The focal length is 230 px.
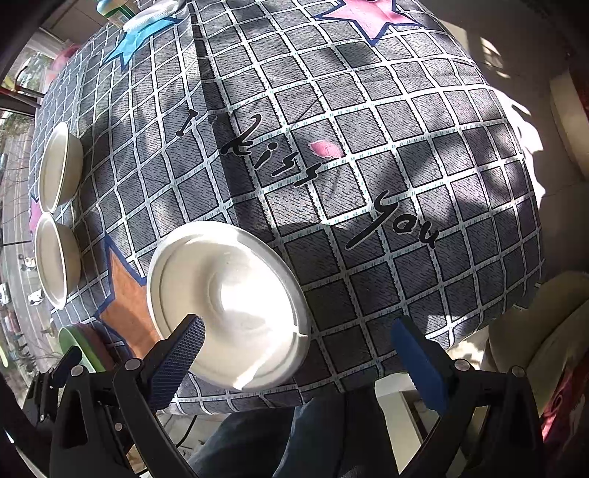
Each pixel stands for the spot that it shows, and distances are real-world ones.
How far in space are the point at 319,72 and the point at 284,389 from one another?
350 mm

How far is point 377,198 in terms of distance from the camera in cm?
20.2

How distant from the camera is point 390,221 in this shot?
0.665ft

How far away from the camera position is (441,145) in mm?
187

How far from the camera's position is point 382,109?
193 mm

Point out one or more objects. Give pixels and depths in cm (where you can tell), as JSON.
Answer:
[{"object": "table", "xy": [332, 128], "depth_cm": 20.1}, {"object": "cushioned seat", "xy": [547, 331]}]

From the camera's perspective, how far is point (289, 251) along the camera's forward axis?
213 mm

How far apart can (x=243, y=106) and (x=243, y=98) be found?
0.034 ft

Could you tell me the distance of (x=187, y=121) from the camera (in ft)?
0.69

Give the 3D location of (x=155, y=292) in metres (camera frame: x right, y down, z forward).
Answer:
(-0.127, 0.047, 0.178)

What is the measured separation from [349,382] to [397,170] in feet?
0.75

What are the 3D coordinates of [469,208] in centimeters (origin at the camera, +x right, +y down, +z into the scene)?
(18.4, -3.5, 18.8)

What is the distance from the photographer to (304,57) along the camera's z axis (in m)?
0.20

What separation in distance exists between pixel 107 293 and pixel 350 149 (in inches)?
14.08

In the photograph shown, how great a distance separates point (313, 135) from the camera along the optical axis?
20.4cm
